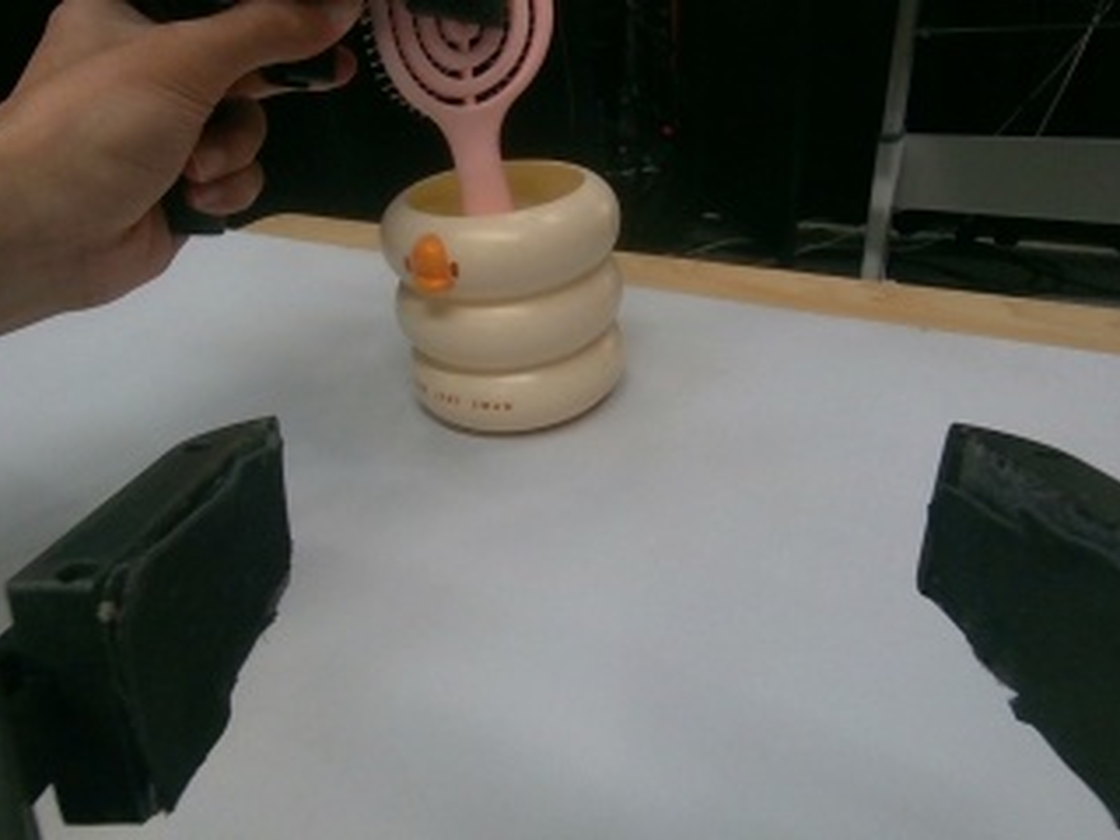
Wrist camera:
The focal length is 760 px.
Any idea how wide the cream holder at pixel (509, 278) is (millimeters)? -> Looks like 96mm.
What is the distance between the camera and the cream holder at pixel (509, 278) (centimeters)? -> It's roughly 29.6cm from the lens.
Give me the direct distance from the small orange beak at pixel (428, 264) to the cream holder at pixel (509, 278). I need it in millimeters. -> Roughly 31mm in a straight line.
